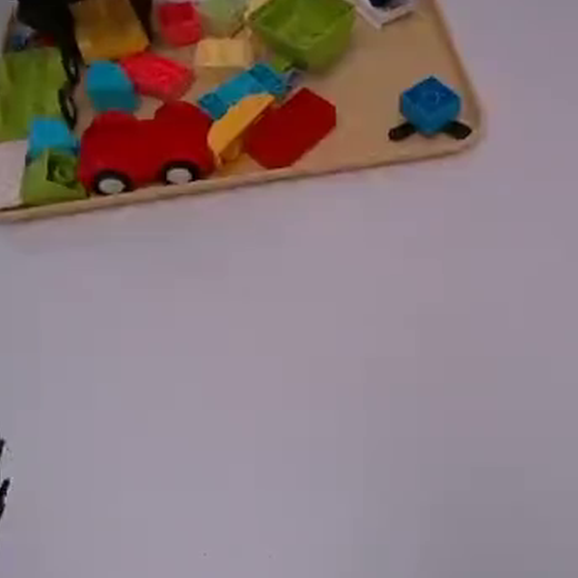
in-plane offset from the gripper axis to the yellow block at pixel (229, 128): Left: 2.4 inches; down: 3.2 inches.
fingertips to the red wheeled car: 15.4 inches.
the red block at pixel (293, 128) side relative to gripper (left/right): Left.
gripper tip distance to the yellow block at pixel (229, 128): 15.0 inches.
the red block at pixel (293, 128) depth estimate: 18.6 inches.
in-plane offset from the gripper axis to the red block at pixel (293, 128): Left: 0.6 inches; down: 3.4 inches.
